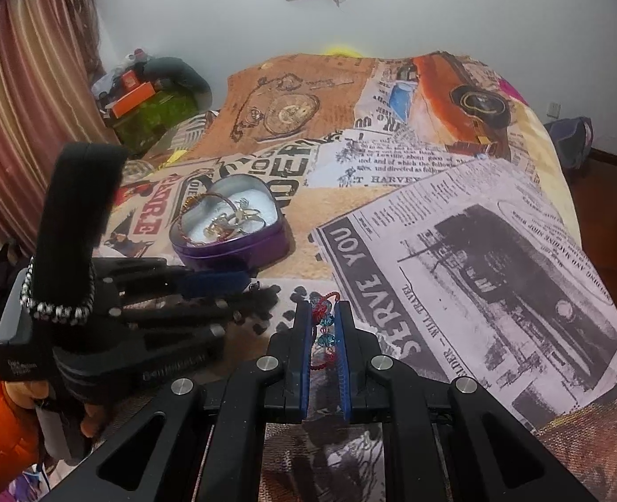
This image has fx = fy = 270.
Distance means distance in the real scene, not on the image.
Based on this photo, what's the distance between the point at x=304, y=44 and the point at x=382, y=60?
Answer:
759mm
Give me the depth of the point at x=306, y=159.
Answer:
297mm
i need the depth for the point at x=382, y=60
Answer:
657mm
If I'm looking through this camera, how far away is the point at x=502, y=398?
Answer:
94mm
